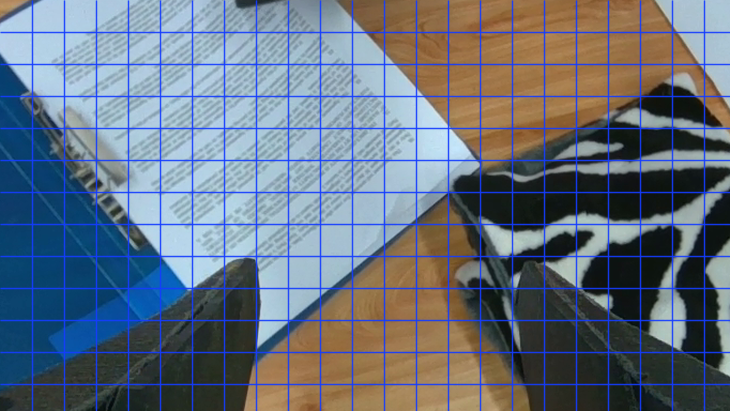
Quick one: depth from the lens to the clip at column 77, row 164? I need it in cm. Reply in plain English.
That's 49.0 cm.

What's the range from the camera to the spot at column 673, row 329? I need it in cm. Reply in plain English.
It's 45.0 cm away.

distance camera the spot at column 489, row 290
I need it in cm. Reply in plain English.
Depth: 45.3 cm.

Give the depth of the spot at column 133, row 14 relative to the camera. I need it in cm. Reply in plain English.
Its depth is about 53.0 cm.

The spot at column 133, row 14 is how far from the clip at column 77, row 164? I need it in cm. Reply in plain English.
About 12.5 cm apart.

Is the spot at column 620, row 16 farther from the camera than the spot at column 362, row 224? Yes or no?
Yes.

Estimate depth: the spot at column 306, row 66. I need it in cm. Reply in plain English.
Close to 53.2 cm.

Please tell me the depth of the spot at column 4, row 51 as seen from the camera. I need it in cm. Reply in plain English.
I'd say 51.0 cm.

